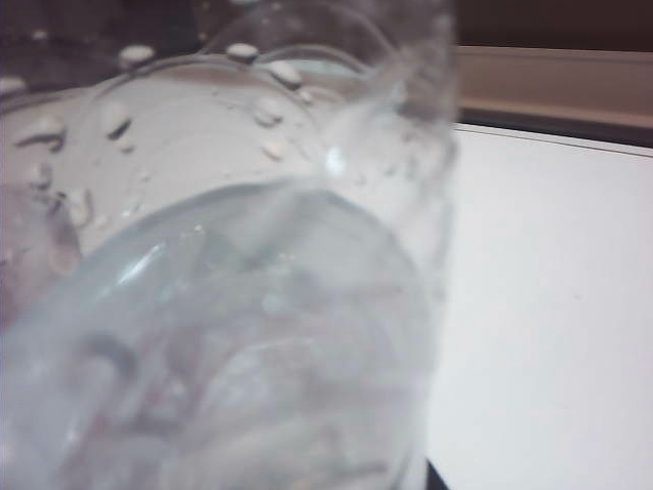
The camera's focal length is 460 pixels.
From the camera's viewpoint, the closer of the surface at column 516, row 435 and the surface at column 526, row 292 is the surface at column 516, row 435.
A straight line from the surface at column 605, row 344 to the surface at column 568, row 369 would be 0.025m long.
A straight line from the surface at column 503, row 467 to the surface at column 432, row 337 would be 0.071m long.
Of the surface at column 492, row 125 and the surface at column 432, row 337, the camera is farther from the surface at column 492, row 125.
